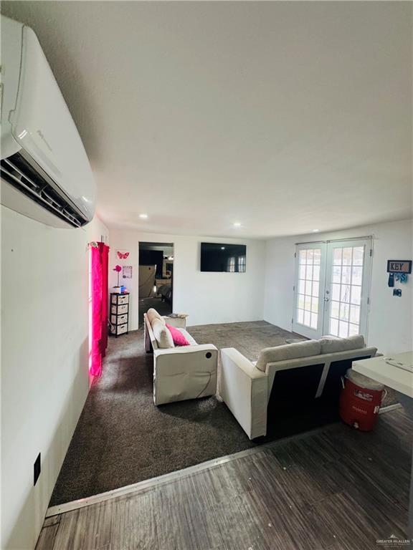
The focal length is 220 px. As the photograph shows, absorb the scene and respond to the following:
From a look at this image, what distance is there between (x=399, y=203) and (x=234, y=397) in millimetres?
2794

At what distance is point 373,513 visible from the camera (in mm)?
1383

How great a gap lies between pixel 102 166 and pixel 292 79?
4.56 ft

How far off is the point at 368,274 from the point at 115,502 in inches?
172

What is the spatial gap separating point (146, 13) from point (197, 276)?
505 centimetres

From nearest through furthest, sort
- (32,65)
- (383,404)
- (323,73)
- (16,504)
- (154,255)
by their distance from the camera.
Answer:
1. (32,65)
2. (323,73)
3. (16,504)
4. (383,404)
5. (154,255)

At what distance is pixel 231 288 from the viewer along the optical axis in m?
5.95

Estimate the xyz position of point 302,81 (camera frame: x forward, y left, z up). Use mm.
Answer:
(847, -376, 762)

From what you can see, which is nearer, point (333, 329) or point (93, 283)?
point (93, 283)

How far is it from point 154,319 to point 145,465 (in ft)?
5.69

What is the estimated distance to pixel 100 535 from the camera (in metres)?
1.25

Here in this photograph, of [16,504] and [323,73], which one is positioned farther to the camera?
[16,504]

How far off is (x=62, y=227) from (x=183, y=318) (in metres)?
3.08

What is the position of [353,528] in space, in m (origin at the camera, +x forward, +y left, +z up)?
(1.31, -0.89, -1.54)

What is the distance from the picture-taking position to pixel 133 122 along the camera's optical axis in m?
1.13

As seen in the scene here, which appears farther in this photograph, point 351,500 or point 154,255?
point 154,255

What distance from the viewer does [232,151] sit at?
1.37 m

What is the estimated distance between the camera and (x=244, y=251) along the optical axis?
5945 millimetres

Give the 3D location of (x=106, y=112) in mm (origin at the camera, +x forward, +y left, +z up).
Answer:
(1062, 492, 799)

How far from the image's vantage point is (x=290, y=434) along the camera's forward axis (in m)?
2.03

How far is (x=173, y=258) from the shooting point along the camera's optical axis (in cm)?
539

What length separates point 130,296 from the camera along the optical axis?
4.98 metres

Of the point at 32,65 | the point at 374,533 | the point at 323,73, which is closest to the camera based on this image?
the point at 32,65
